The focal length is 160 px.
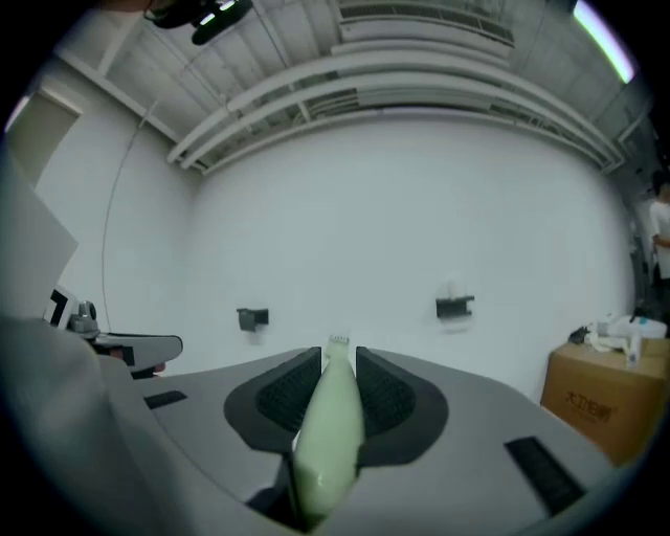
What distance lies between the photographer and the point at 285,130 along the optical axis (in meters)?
1.114

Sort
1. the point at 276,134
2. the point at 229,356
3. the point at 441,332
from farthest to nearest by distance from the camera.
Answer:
the point at 276,134, the point at 229,356, the point at 441,332

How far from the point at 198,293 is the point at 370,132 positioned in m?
1.932

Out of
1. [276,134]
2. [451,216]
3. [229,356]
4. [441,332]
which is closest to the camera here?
[441,332]

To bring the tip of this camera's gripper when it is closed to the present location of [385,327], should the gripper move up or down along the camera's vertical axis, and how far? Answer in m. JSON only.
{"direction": "down", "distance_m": 0.234}

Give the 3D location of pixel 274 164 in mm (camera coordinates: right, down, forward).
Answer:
(-536, -879, 1124)

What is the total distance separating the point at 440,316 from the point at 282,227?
3.457 feet

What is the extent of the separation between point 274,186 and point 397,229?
942mm

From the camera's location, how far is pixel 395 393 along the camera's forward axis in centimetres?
6.1

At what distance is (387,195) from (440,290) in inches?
24.09

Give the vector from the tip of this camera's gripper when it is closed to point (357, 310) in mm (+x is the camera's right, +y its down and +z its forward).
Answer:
(103, 156, 682)

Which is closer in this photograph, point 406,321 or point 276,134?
point 406,321

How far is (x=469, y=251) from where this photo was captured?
0.710m

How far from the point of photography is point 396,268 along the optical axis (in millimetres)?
786

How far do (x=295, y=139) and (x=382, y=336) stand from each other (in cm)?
164.9

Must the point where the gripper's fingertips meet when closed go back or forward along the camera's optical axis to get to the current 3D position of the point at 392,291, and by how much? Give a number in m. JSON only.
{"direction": "forward", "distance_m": 0.663}

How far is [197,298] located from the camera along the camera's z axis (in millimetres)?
1077

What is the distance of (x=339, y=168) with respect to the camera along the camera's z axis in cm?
97.4

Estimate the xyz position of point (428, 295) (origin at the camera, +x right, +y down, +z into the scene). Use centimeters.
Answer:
(45.1, 13.1, 72.4)

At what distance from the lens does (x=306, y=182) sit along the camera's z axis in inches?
39.79

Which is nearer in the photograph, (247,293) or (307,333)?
(307,333)

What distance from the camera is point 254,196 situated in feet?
3.615

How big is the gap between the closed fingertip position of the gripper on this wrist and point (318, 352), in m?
0.010

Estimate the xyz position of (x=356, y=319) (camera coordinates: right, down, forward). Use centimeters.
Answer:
(9.0, 25.6, 78.0)

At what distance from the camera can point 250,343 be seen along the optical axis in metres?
0.885

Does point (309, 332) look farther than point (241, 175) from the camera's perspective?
No

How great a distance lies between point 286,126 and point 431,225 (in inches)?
60.40
